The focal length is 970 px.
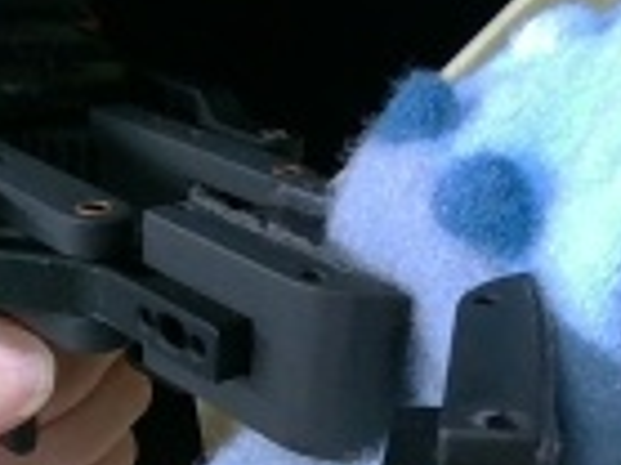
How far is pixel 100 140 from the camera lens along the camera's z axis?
18.9 cm

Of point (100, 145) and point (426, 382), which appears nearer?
point (426, 382)

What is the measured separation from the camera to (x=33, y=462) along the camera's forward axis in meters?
0.20

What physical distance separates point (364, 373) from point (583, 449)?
0.04m

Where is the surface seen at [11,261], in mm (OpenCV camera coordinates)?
(-39, 4, 141)

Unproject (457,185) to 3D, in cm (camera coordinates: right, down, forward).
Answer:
(1.9, -0.6, 12.4)

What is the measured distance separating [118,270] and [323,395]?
1.40 inches

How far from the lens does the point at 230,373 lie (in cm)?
12.8

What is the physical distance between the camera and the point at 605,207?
0.09 meters

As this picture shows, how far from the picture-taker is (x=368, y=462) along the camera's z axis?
130mm

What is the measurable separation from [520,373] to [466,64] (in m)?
0.21

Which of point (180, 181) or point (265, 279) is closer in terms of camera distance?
point (265, 279)

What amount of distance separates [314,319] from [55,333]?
0.169 feet

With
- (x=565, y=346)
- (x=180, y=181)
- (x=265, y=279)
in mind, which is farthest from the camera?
(x=180, y=181)

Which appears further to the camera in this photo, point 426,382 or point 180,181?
point 180,181

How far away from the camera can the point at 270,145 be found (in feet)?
0.60

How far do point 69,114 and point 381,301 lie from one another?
96 millimetres

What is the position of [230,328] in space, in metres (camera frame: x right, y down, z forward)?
(-0.009, 0.012, 0.125)

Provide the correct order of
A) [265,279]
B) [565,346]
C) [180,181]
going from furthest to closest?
[180,181] > [265,279] > [565,346]

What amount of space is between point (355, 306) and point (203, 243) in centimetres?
2.3

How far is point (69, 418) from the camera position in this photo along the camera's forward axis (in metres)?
0.20

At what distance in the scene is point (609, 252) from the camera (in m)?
0.08

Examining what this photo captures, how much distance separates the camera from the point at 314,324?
11.9cm
